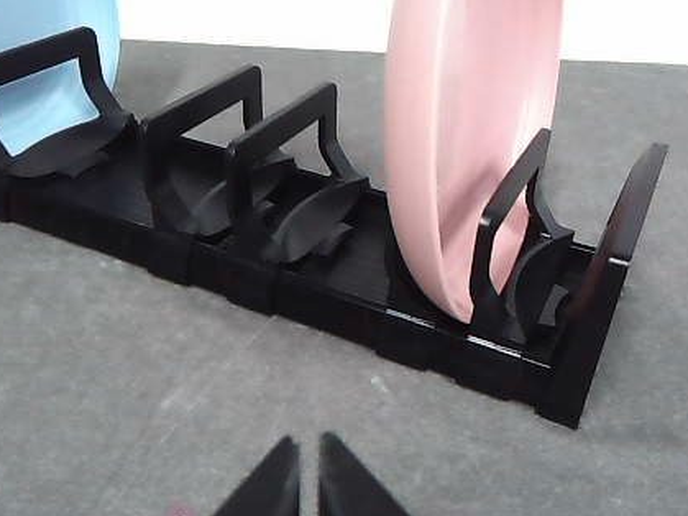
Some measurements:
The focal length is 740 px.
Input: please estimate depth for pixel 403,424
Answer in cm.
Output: About 29.3 cm.
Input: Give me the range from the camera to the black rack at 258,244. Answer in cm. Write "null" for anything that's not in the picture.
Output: About 34.6 cm.
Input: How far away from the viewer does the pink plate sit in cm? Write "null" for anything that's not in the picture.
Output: About 35.5 cm.
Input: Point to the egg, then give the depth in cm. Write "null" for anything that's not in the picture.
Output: null
